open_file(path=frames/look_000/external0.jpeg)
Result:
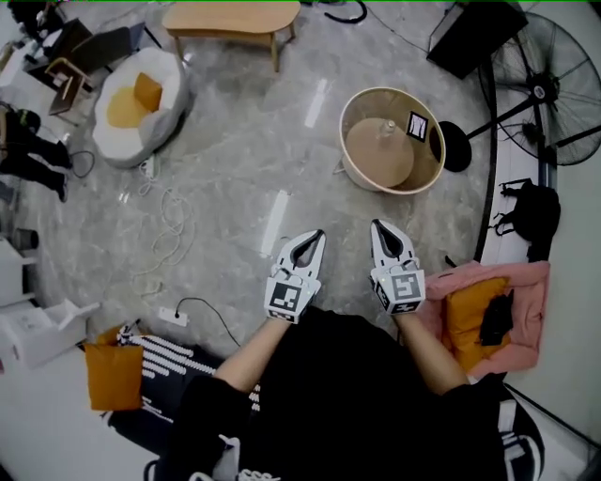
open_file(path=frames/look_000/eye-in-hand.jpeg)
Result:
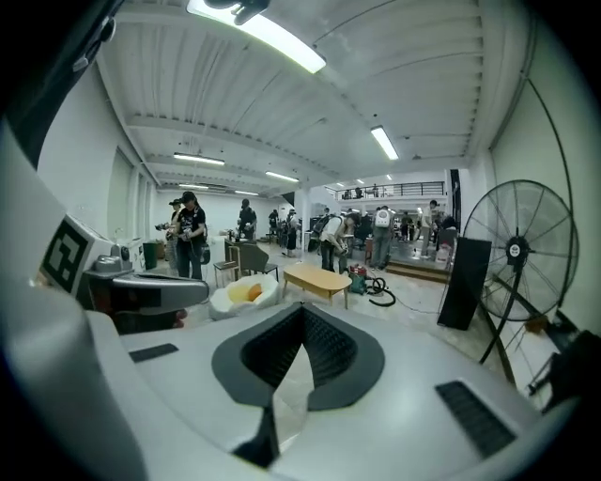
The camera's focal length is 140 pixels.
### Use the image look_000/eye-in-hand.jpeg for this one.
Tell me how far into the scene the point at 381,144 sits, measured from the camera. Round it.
2.2 metres

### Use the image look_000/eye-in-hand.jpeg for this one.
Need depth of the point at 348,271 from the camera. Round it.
2.5 metres

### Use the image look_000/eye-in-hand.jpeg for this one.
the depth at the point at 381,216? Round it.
3.3 metres

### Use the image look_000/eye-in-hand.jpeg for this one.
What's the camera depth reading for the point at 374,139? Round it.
2.6 metres

